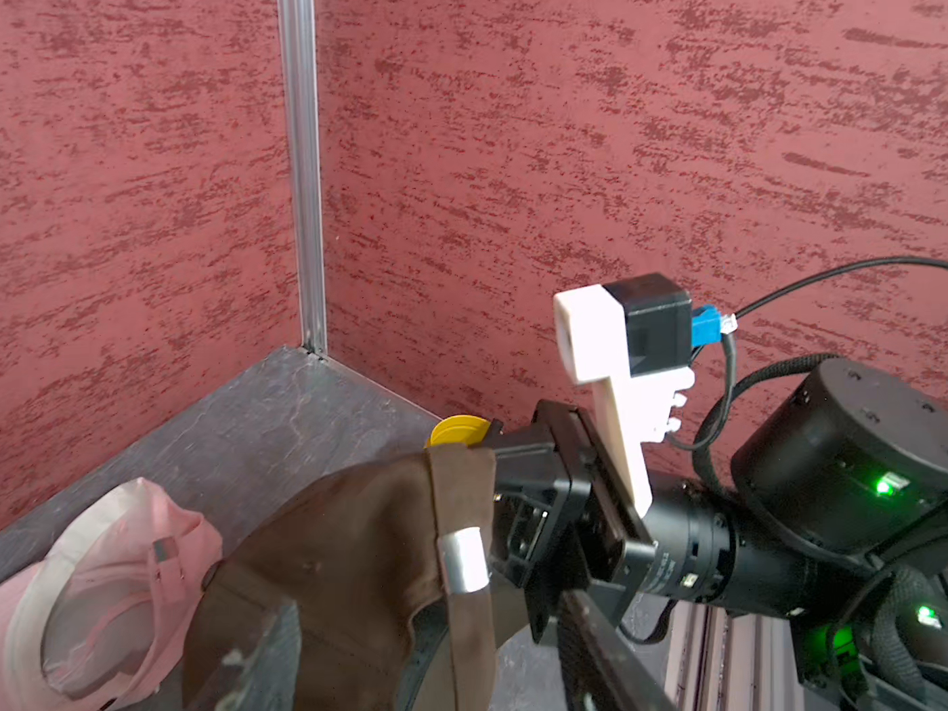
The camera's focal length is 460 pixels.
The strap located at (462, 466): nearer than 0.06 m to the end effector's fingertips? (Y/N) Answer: N.
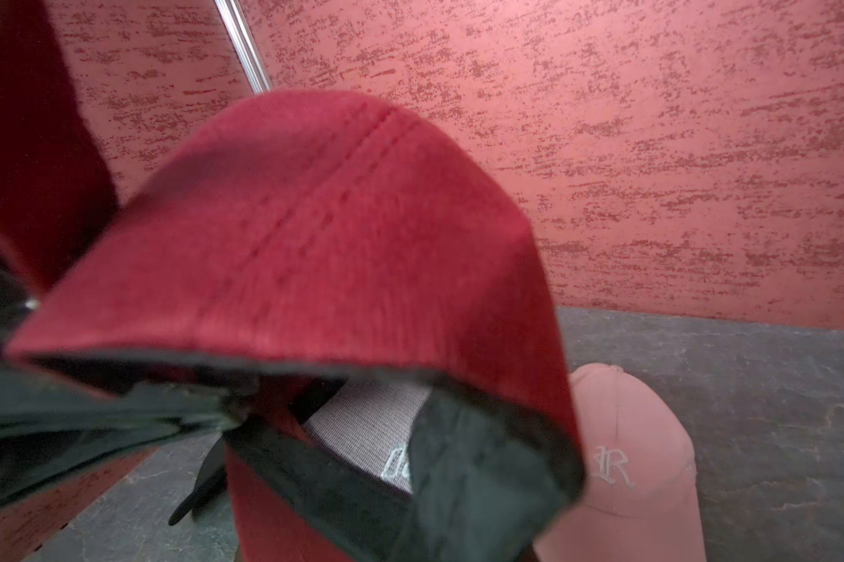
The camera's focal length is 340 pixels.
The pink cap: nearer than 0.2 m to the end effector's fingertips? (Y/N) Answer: N.
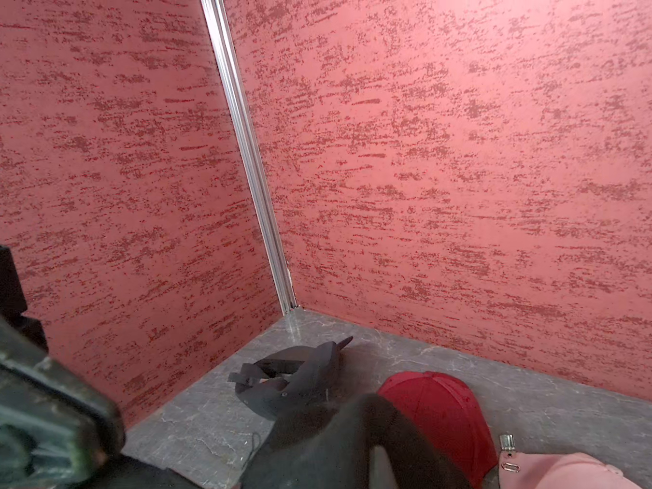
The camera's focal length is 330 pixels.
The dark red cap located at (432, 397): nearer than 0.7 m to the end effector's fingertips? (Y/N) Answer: Y.
